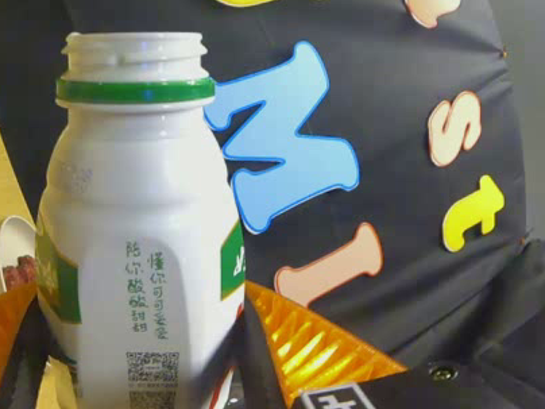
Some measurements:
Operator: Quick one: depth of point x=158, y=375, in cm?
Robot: Around 10.7 cm.
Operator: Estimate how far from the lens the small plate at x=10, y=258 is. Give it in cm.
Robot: Roughly 40.1 cm from the viewpoint.
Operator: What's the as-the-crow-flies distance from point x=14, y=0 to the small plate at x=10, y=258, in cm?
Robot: It comes to 57.4 cm.
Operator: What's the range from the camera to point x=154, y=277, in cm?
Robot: 9.5 cm.
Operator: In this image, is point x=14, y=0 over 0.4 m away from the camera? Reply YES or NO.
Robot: YES.
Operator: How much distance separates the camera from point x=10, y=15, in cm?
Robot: 62.2 cm or so.
